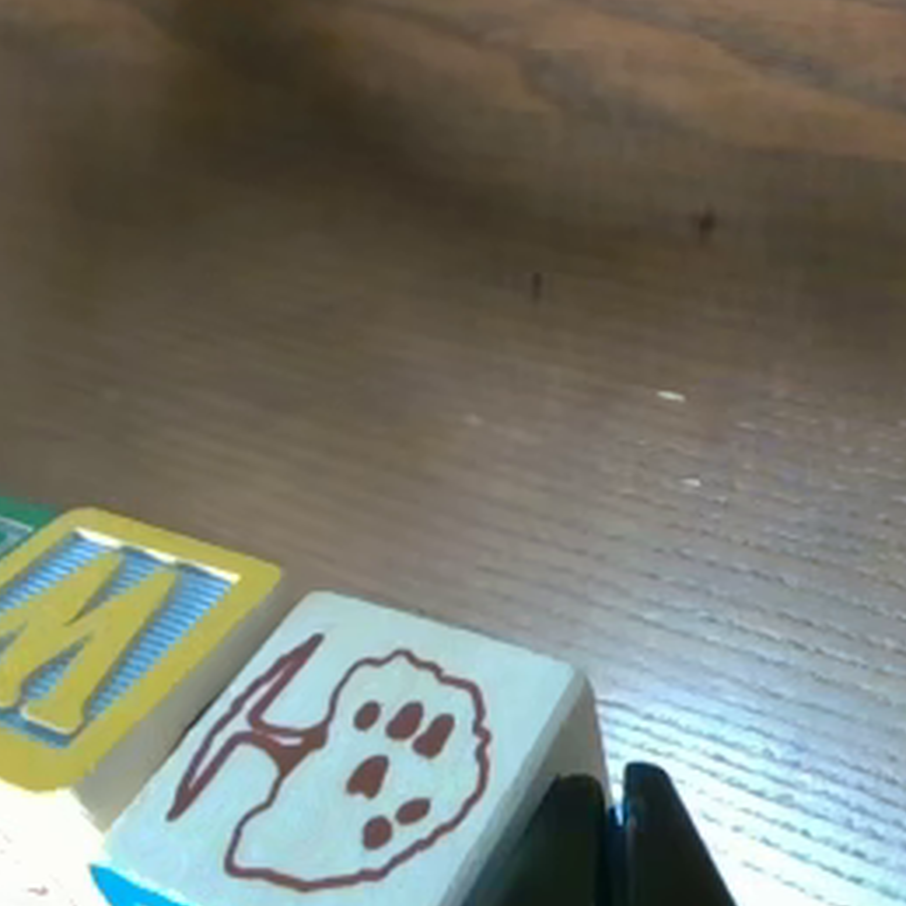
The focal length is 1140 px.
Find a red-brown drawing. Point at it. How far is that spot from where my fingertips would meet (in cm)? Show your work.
Where the fingertips would meet: at (575, 867), depth ≈ 9.5 cm
Red-brown drawing: at (383, 771), depth ≈ 9.2 cm
Forward = object depth - fingertip depth = 9.2 - 9.5 = -0.3 cm
Right of the fingertips ≈ -1.6 cm
Down from the fingertips ≈ -0.9 cm
Straight-line distance = sqrt(forward^2 + right^2 + down^2) = sqrt((-0.3)^2 + (-1.6)^2 + (-0.9)^2) = 1.9 cm
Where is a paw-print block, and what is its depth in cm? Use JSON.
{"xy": [320, 823], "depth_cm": 8.9}
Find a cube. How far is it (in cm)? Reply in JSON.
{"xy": [22, 704], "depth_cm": 10.1}
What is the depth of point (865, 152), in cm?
21.2
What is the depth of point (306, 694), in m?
0.099
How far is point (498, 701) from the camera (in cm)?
9.6
